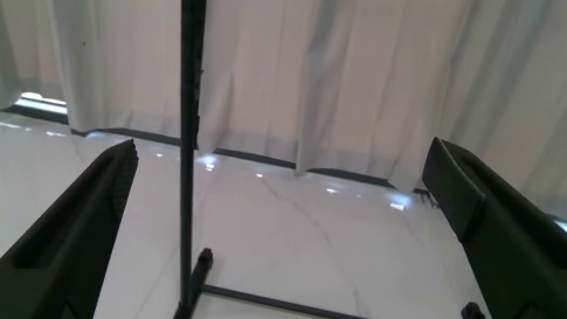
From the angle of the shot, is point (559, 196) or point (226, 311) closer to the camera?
point (226, 311)

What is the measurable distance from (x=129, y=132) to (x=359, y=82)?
960mm

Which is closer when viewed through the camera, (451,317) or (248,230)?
(451,317)

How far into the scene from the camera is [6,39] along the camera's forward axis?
1.375 m

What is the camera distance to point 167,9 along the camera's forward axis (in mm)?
1309

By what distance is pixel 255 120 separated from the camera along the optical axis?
1.519 meters

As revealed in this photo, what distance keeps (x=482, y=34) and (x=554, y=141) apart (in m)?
0.465

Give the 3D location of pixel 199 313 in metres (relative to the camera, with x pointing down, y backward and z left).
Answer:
(0.373, -0.896, 0.203)

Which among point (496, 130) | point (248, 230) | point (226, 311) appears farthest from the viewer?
point (496, 130)

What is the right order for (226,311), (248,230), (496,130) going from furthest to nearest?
(496,130) > (248,230) > (226,311)

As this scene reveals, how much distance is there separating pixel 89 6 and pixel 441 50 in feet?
4.011

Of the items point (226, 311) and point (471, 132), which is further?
point (471, 132)

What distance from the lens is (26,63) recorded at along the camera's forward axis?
1.433 meters

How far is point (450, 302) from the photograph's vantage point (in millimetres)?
1070

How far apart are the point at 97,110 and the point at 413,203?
1.309m

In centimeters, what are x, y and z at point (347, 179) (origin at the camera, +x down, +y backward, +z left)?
(8.1, -154.6, -25.5)

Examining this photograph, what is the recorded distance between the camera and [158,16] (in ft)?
4.354

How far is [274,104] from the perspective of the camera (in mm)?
1477

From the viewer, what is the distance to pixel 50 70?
1431 millimetres

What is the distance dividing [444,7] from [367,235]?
761 mm

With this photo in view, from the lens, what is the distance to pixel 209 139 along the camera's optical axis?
1.505 meters

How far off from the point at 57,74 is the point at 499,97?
1612mm

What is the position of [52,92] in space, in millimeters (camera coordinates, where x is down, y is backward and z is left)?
(-277, -1491, 959)
